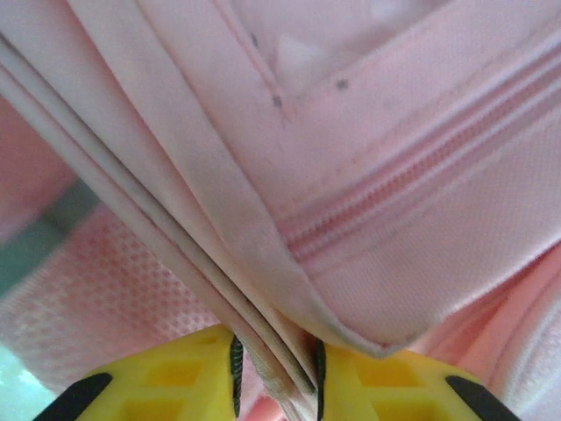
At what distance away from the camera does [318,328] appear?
78mm

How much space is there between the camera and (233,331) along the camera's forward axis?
81 millimetres

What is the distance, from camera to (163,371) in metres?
0.069

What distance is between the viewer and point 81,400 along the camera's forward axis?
5.7 cm

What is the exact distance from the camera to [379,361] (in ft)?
0.234

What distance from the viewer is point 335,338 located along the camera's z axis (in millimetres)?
75

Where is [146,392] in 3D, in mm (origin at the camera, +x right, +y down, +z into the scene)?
(-23, 32, 60)

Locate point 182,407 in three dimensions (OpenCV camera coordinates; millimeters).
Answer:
(-16, 33, 57)

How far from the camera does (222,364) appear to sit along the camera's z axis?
0.229ft

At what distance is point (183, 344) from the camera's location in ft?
0.250

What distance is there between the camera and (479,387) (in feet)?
0.199
